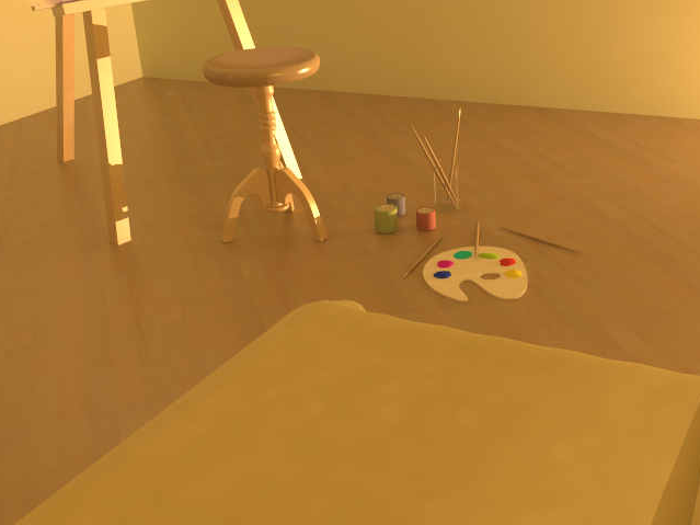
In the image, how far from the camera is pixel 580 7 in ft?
13.3

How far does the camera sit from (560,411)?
4.21 feet

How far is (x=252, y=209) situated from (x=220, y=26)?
200 centimetres

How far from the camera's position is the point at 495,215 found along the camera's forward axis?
3.14 meters

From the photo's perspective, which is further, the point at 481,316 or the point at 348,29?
the point at 348,29

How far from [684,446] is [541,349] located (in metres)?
0.30

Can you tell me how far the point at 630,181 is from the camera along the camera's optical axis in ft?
11.0

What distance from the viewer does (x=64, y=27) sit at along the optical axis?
365cm

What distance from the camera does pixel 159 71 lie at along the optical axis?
5.34m

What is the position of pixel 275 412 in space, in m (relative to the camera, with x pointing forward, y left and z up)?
(1.33, 0.10, -0.21)

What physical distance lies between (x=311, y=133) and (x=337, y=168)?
52 cm

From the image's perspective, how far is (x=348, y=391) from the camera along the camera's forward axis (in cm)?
137

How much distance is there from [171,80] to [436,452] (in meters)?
4.37

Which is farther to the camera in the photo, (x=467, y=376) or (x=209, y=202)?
(x=209, y=202)

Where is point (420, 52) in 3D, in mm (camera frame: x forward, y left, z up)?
(4507, -324, 968)

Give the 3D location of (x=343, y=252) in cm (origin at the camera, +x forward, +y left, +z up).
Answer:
(294, 2, 3)

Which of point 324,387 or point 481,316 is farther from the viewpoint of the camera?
point 481,316

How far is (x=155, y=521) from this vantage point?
3.70 feet

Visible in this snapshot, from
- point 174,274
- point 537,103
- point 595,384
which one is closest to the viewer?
point 595,384

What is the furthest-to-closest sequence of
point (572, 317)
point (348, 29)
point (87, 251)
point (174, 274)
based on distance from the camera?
point (348, 29), point (87, 251), point (174, 274), point (572, 317)

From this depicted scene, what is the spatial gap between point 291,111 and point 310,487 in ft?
11.5

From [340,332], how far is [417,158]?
7.49 ft

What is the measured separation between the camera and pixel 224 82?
9.24 feet
